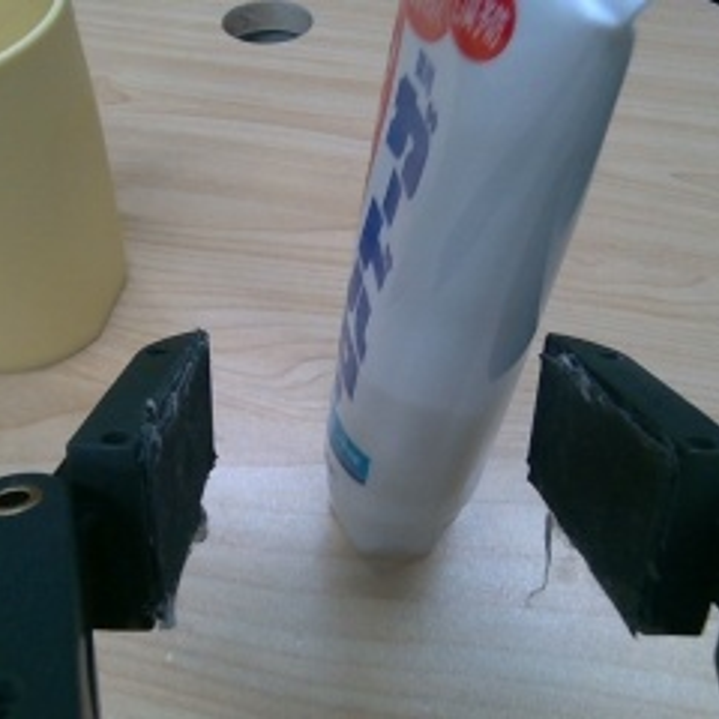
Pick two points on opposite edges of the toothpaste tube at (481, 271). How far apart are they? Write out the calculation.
Actual size ≈ 3.2 cm
Edges: (357, 240), (549, 288)
Apparent size = √((549 − 357)² + (288 − 240)²) = 198 px
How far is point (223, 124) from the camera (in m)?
0.30
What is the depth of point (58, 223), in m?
0.18
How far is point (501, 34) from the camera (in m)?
0.07
